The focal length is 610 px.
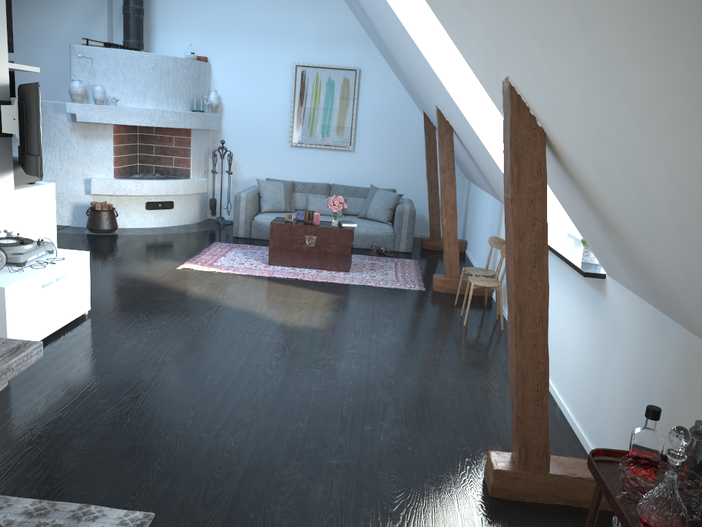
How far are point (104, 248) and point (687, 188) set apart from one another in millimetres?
6652

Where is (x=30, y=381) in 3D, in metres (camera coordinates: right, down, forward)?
(-1.89, 0.70, 3.59)

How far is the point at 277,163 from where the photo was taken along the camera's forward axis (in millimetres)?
9233

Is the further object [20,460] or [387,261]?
[387,261]

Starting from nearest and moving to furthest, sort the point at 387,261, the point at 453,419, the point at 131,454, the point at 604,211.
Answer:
the point at 604,211 < the point at 131,454 < the point at 453,419 < the point at 387,261

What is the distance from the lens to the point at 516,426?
2.75 m

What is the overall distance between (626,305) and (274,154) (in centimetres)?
695

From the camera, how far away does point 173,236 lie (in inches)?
313

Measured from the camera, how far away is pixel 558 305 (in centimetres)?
407

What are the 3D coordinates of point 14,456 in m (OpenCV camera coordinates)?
(-1.57, 0.90, 2.83)

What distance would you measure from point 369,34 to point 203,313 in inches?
203

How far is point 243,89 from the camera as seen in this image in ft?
29.6

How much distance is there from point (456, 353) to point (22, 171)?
12.2 ft

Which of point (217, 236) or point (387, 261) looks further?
point (217, 236)

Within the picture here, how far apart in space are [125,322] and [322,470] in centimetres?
244

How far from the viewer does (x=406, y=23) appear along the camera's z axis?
4392 millimetres

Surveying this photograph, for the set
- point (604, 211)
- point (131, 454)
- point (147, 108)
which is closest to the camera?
point (604, 211)

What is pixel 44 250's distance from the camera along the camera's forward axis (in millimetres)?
4410

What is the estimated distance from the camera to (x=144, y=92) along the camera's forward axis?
316 inches

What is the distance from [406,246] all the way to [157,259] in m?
3.20

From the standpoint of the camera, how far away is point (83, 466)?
9.20 ft

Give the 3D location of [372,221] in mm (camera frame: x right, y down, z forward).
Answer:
(294, -565, 8281)

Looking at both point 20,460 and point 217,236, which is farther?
point 217,236
